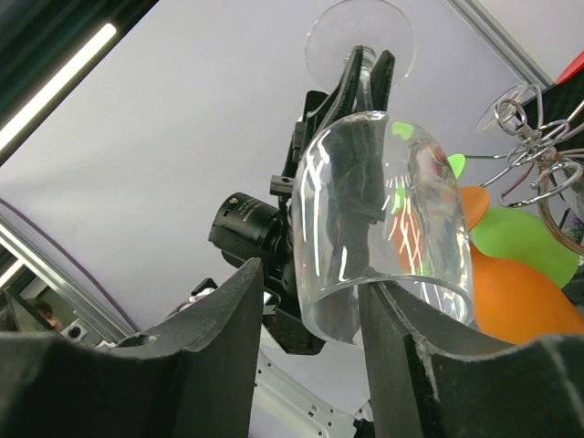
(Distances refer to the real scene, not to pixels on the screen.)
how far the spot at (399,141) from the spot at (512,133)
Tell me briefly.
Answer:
About 22.9cm apart.
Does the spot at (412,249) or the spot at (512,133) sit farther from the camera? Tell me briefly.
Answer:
I'd go with the spot at (512,133).
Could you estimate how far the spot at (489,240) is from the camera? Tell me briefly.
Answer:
The depth is 40.5cm.
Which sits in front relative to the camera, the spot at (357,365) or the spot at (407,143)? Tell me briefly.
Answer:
It looks like the spot at (407,143) is nearer.
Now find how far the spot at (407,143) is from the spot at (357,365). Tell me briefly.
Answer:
It's about 81.6cm.
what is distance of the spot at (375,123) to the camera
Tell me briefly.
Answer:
Roughly 15.2cm.
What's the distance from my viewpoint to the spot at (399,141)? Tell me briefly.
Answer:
Maybe 14.8cm.
